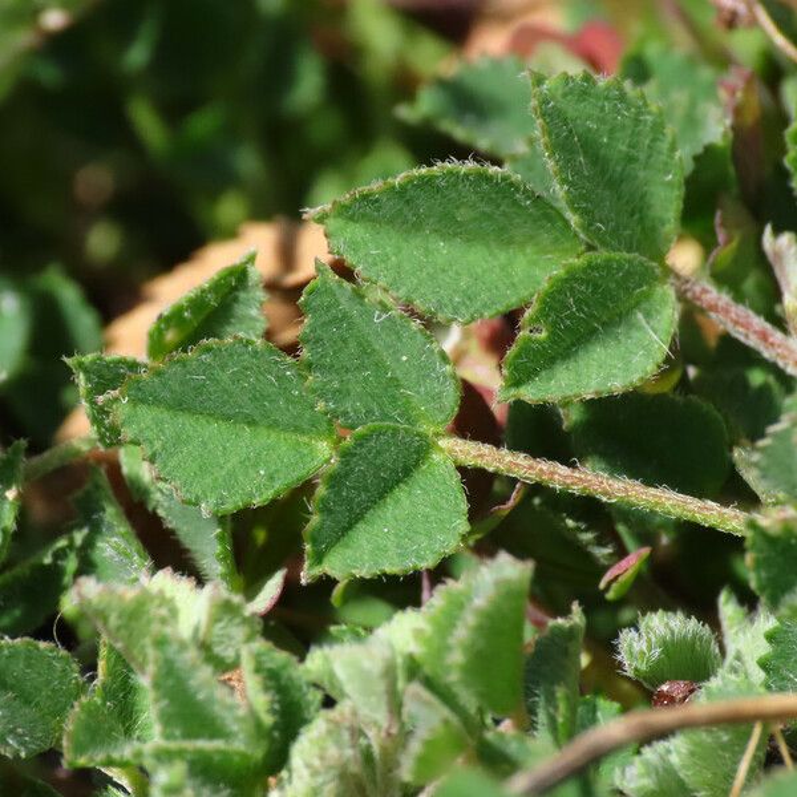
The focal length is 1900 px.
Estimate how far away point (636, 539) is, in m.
0.091
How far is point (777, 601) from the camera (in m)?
0.076
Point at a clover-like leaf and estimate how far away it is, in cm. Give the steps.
Position in the image: (452, 238)
Opposite edges: (314, 217), (577, 251)
Apparent size = √((577 - 314)² + (251 - 217)²) = 265 px
Actual size ≈ 1.2 cm
Distance from the camera = focal length × actual size / apparent size = 1900 × 1.2 / 265 = 8.6 cm
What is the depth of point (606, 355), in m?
0.085
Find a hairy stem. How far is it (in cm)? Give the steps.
Position in the image: (594, 485)
Opposite edges: (440, 442), (745, 522)
Apparent size = √((745 - 440)² + (522 - 442)²) = 315 px
Actual size ≈ 1.4 cm
Distance from the camera = focal length × actual size / apparent size = 1900 × 1.4 / 315 = 8.4 cm
